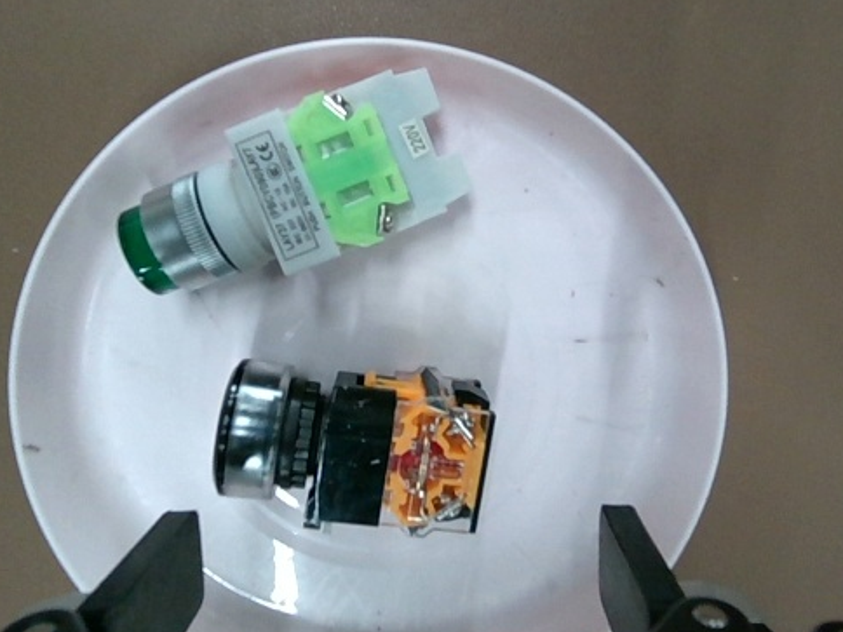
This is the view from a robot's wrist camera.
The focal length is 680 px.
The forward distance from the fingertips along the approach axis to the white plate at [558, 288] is 2.9 centimeters.
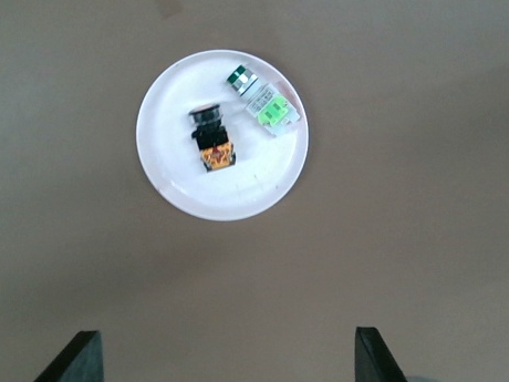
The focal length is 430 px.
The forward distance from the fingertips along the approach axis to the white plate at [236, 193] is 33.0 centimeters.
